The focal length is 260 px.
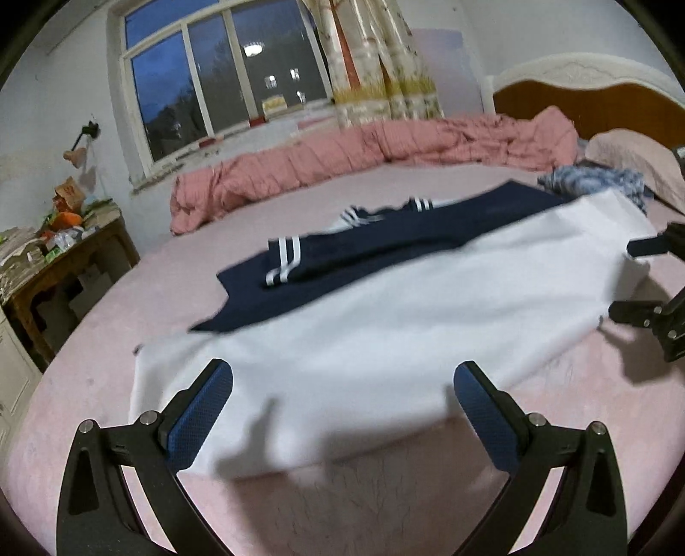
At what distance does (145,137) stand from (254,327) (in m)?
1.711

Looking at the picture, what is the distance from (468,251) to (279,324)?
0.185 metres

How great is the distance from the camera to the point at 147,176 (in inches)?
46.44

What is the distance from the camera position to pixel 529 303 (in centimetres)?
15.8

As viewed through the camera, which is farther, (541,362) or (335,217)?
(335,217)

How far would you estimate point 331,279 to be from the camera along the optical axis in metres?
0.264

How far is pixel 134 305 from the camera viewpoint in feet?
1.379

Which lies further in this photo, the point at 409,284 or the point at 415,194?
the point at 415,194

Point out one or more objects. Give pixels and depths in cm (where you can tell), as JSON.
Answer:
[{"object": "rolled pink quilt", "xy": [363, 158], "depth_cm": 99.2}, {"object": "cluttered wooden side table", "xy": [63, 257]}, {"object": "pink bed sheet", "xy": [128, 307], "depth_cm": 41.9}, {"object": "headboard", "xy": [590, 94]}, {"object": "window", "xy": [223, 73]}]

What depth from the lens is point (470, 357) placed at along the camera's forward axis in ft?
0.474

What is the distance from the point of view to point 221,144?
1.120 meters

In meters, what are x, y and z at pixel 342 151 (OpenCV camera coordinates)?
(0.008, -0.545, 0.971)

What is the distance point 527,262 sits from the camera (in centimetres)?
18.6

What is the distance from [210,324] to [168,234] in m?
1.368

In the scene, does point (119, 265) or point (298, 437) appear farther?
point (119, 265)

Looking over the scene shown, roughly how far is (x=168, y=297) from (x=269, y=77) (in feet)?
4.590

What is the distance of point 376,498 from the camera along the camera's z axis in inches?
4.03

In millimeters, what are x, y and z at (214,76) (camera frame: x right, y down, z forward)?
(-732, -1214, 1028)
